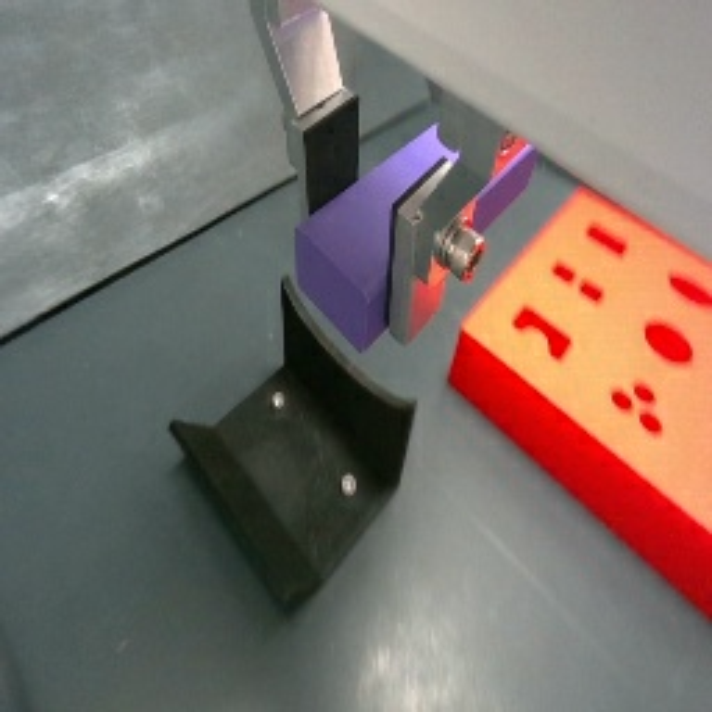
Along the viewing direction, how far away is the block near <357, 257> (cm)? 14.4cm
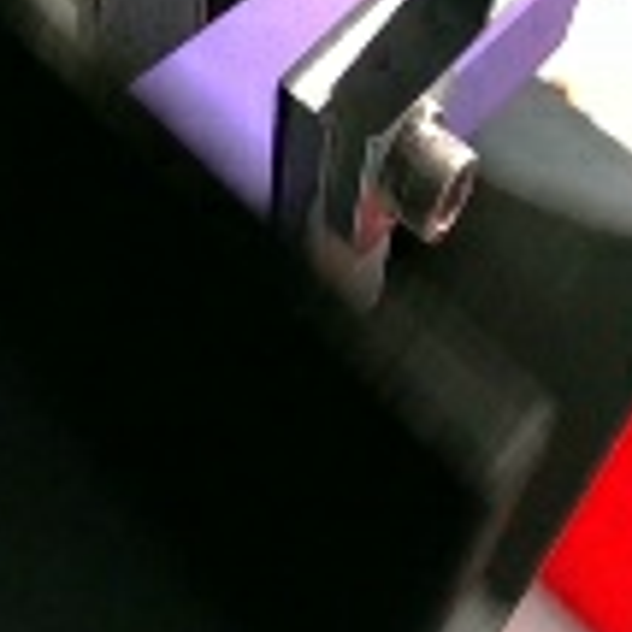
Along the viewing direction, how far away is the block near <233, 79> (cm)? 14.5cm
